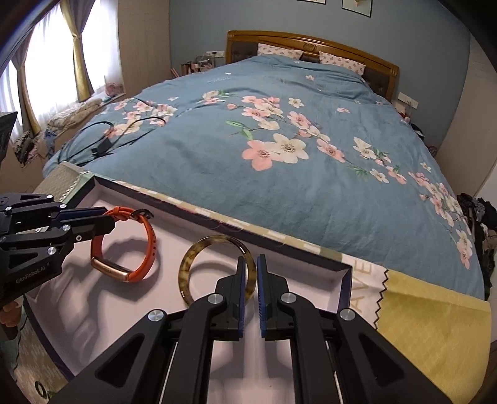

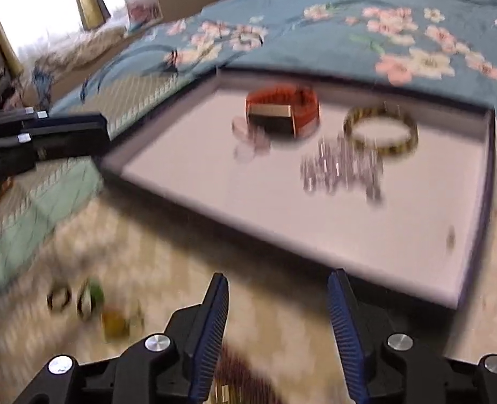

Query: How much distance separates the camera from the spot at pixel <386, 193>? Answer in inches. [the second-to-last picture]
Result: 13.9 inches, roughly.
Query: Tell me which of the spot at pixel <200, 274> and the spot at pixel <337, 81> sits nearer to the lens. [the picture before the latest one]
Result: The spot at pixel <200, 274> is nearer the lens.
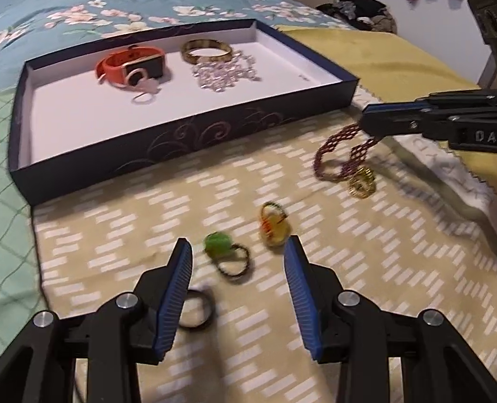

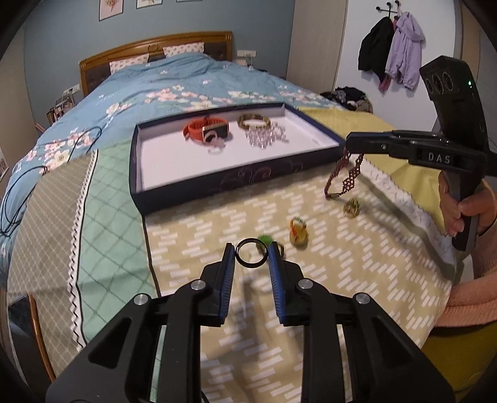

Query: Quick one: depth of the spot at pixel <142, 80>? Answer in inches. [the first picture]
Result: Estimated at 65.0 inches.
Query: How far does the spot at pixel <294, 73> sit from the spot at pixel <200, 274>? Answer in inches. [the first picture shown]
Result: approx 58.1 inches
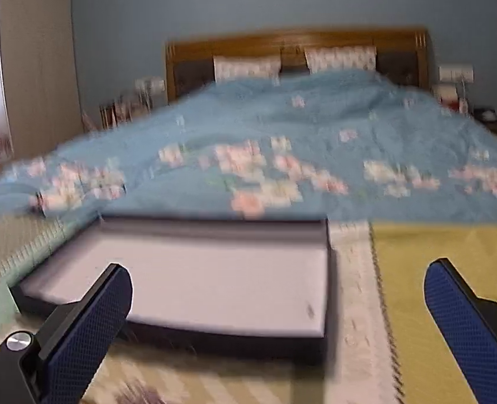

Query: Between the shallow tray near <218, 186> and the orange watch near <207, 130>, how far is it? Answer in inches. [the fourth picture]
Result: Estimated: 4.4 inches.
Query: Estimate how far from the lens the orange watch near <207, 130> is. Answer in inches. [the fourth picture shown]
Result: The depth is 10.3 inches.
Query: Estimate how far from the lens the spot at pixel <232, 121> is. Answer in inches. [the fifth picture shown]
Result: It's roughly 50.7 inches from the lens.
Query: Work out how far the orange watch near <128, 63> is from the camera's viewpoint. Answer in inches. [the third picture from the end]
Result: Looks like 8.9 inches.
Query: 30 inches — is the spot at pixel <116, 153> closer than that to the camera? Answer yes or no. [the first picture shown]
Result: yes
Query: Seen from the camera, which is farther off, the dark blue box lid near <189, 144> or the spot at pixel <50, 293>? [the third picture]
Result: The dark blue box lid near <189, 144>, it's more distant.
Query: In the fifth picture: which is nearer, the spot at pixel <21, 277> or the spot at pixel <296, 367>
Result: That's the spot at pixel <296, 367>.
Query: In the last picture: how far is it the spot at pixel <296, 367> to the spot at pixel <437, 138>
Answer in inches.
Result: Just about 42.2 inches.
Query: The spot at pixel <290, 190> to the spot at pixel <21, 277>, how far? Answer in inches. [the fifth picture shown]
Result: Roughly 20.8 inches in a straight line.
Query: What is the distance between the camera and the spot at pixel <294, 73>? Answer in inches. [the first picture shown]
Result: 42.6 inches.
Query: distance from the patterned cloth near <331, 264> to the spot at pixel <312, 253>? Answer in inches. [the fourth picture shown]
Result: Around 0.8 inches, point to point.
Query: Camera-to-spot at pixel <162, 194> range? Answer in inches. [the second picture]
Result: Around 8.3 inches.
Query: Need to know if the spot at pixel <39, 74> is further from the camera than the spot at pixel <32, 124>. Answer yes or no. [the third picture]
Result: yes
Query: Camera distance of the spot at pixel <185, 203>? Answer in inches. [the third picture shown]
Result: It's roughly 6.8 inches from the lens.
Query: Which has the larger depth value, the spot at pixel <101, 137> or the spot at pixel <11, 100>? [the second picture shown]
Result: The spot at pixel <11, 100> is further.
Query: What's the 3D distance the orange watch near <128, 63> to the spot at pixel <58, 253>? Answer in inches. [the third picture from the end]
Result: Best guess: 7.1 inches.
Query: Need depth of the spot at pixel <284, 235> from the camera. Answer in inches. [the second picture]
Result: That's 8.1 inches.
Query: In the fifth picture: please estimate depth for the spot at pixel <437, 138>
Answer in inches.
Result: It's about 42.3 inches away.
